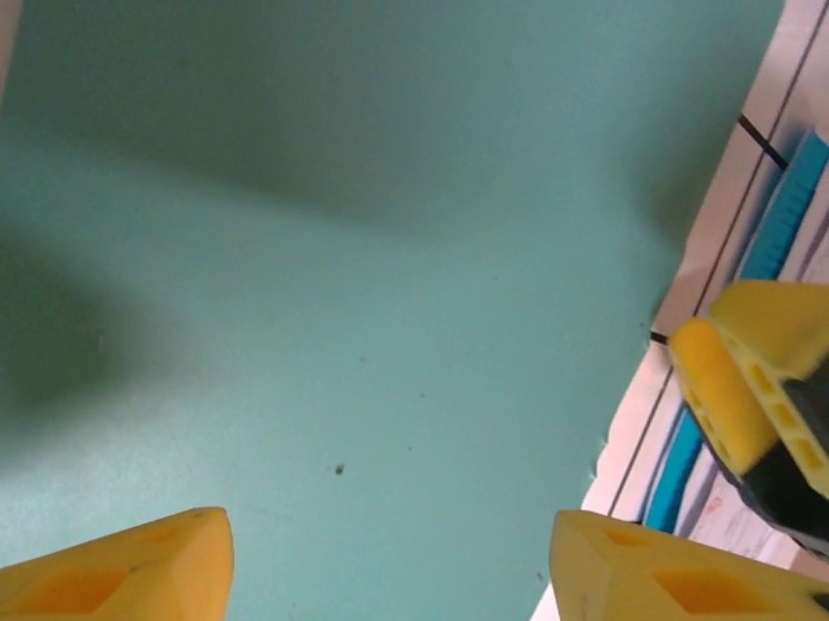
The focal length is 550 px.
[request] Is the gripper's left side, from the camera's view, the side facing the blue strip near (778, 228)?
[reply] No.
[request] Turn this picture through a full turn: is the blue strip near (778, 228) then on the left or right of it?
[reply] Right.
